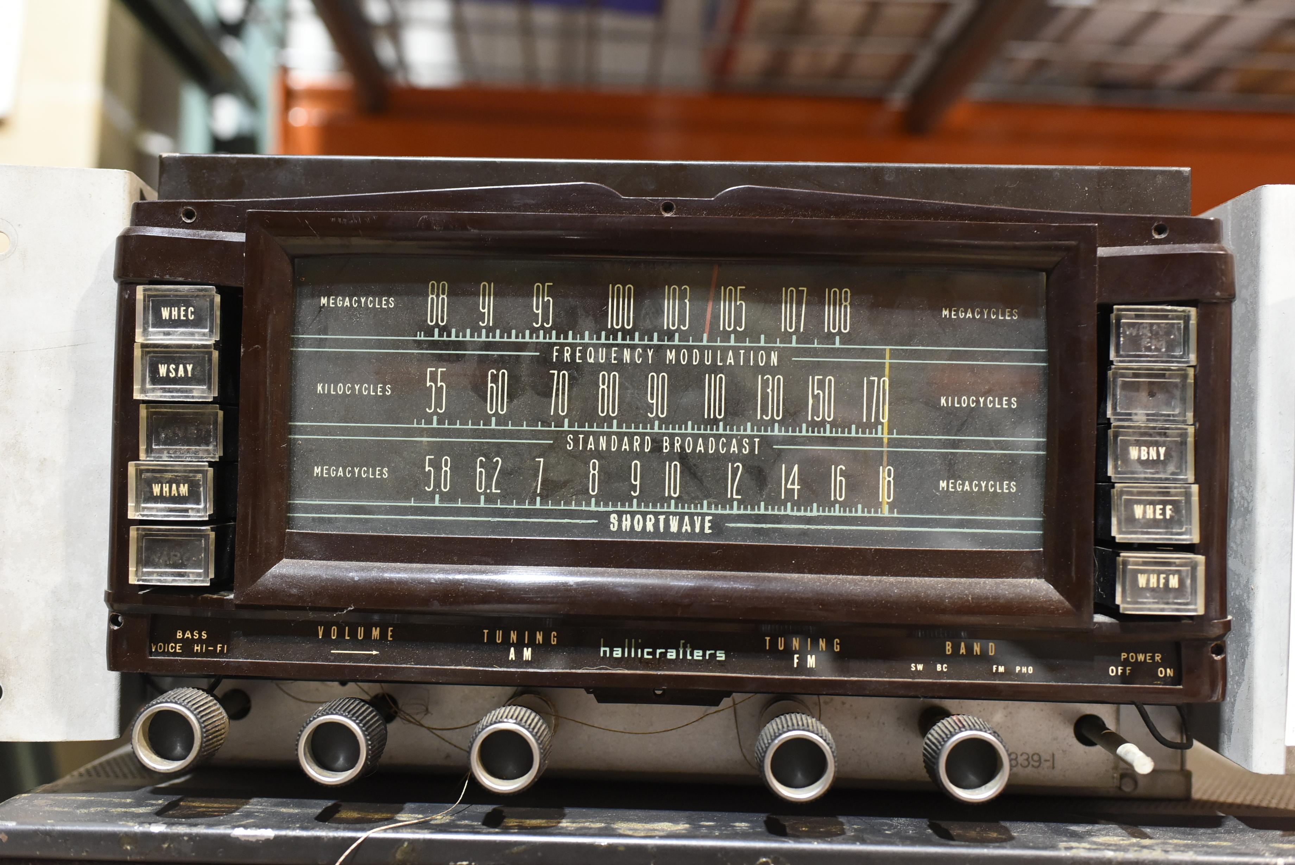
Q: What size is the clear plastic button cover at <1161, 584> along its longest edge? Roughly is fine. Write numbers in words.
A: three centimetres
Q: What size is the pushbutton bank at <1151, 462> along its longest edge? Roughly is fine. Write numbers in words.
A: ten centimetres
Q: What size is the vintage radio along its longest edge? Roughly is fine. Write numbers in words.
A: thirty-seven centimetres
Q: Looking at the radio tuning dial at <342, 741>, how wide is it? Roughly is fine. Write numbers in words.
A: three centimetres
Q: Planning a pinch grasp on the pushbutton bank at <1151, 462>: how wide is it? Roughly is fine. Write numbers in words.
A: three centimetres
